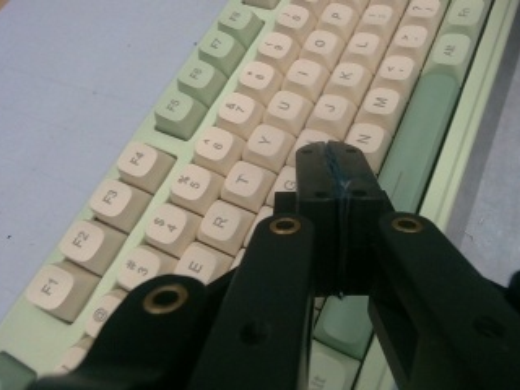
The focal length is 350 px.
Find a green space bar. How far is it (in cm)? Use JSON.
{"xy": [413, 151], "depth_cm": 13.5}
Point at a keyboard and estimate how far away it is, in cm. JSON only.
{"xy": [366, 73], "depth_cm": 15.4}
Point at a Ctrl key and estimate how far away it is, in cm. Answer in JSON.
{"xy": [4, 371], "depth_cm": 12.1}
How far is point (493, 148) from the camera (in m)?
0.159
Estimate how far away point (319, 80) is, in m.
0.157
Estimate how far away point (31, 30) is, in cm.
27.2
